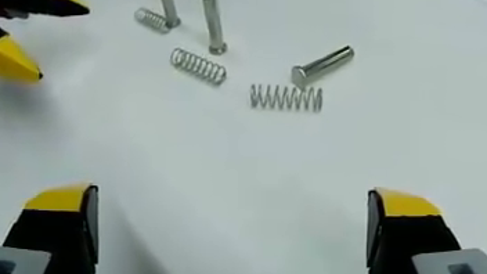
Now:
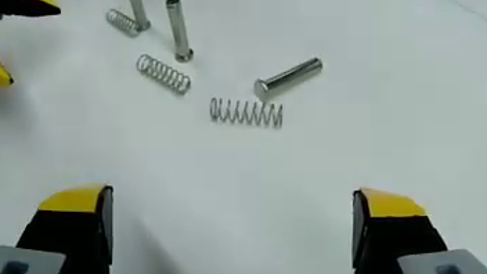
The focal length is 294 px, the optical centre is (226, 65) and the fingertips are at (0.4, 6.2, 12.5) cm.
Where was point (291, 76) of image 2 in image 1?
[326, 62]
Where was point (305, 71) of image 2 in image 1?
[338, 58]
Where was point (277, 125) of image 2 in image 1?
[317, 109]
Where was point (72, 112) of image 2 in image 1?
[104, 106]
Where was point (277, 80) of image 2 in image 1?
[313, 67]
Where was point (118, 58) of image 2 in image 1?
[149, 54]
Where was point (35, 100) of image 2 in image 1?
[61, 98]
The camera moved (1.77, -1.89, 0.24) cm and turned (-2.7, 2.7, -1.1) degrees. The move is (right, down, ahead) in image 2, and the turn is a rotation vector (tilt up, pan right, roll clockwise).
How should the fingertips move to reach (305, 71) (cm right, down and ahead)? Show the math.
In image 1: (338, 58)
Lens distortion: small
Corrected for the turn = (338, 58) rotated by (2.7, -2.7, 1.1) degrees = (323, 46)
Shift in y = 46 - 71 = -25 px
Pixels from centre = 46 - 65 = -19 px
Depth = (focal length * move down - pixels from centre * move ahead) / shift = (294 * (-1.89) - (-19) * 0.24) / (-25) = (-555.66 - (-4.56)) / (-25) = -551.1 / (-25) = 22.0 cm
Right of the camera = (x - centre x) * depth / focal length = (305 - 226) * 22.0 / 294 = 5.9 cm
Down from the camera = (y - centre y) * depth / focal length = (71 - 65) * 22.0 / 294 = 0.4 cm
From the fingertips = (right, down, depth) - fingertips = (5.9, 0.4, 22.0) - (0.4, 6.2, 12.5) = (5.5, -5.8, 9.5) cm
Between the fingers? no
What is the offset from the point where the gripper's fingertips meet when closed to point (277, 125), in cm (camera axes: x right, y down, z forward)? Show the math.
In image 1: (317, 109)
Lens distortion: small
Corrected for the turn = (317, 109) rotated by (2.7, -2.7, 1.1) degrees = (301, 96)
Shift in y = 96 - 125 = -29 px
Pixels from centre = 96 - 65 = 31 px
Depth = (focal length * move down - pixels from centre * move ahead) / shift = (294 * (-1.89) - 31 * 0.24) / (-29) = (-555.66 - 7.44) / (-29) = -563.1 / (-29) = 19.4 cm
Right of the camera = (x - centre x) * depth / focal length = (277 - 226) * 19.4 / 294 = 3.4 cm
Down from the camera = (y - centre y) * depth / focal length = (125 - 65) * 19.4 / 294 = 4.0 cm
From the fingertips = (right, down, depth) - fingertips = (3.4, 4.0, 19.4) - (0.4, 6.2, 12.5) = (3.0, -2.2, 6.9) cm
Between the fingers? no
